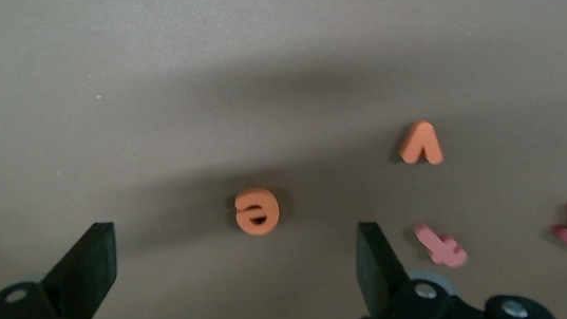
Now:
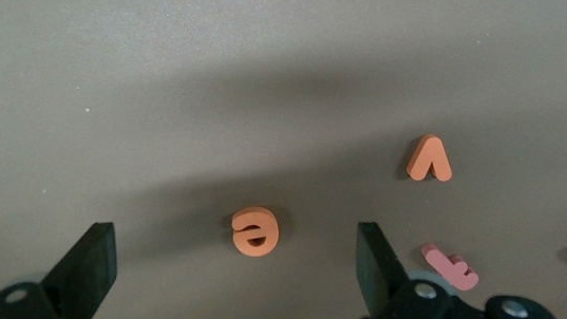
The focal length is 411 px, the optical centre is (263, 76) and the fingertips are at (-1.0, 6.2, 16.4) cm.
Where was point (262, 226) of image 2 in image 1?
[264, 206]
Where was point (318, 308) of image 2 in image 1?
[317, 285]
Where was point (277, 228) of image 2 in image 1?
[277, 208]
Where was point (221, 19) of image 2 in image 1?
[225, 11]
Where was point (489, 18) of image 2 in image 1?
[478, 10]
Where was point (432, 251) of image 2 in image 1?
[423, 230]
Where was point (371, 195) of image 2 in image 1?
[366, 178]
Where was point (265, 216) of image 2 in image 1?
[266, 196]
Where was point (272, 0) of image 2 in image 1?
out of view
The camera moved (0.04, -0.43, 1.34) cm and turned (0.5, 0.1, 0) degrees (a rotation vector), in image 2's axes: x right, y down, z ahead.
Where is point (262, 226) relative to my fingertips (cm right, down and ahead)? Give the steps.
Same point in image 1: (264, 206)
Lens distortion: small
Corrected for the turn = (264, 206) rotated by (-0.5, -0.1, 0) degrees = (263, 210)
Parallax in y = 210 - 226 = -16 px
Pixels from centre = 210 - 76 = 134 px
Depth = (focal length * move down - pixels from centre * move ahead) / parallax = (411 * (-0.43) - 134 * 1.34) / (-16) = (-176.73 - 179.56) / (-16) = -356.29 / (-16) = 22.3 cm
Right of the camera = (x - centre x) * depth / focal length = (262 - 263) * 22.3 / 411 = -0.1 cm
Down from the camera = (y - centre y) * depth / focal length = (226 - 76) * 22.3 / 411 = 8.1 cm
Offset = (right, down, depth) - fingertips = (-0.1, 8.1, 22.3) - (-1.0, 6.2, 16.4) = (0.9, 1.9, 5.9) cm
Between the fingers? no
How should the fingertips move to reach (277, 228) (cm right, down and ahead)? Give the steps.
Same point in image 1: (277, 208)
Lens distortion: small
Corrected for the turn = (277, 208) rotated by (-0.5, -0.1, 0) degrees = (276, 212)
Parallax in y = 212 - 228 = -16 px
Pixels from centre = 212 - 76 = 136 px
Depth = (focal length * move down - pixels from centre * move ahead) / parallax = (411 * (-0.43) - 136 * 1.34) / (-16) = (-176.73 - 182.24) / (-16) = -358.97 / (-16) = 22.4 cm
Right of the camera = (x - centre x) * depth / focal length = (277 - 263) * 22.4 / 411 = 0.8 cm
Down from the camera = (y - centre y) * depth / focal length = (228 - 76) * 22.4 / 411 = 8.3 cm
Offset = (right, down, depth) - fingertips = (0.8, 8.3, 22.4) - (-1.0, 6.2, 16.4) = (1.8, 2.1, 6.0) cm
Between the fingers? no
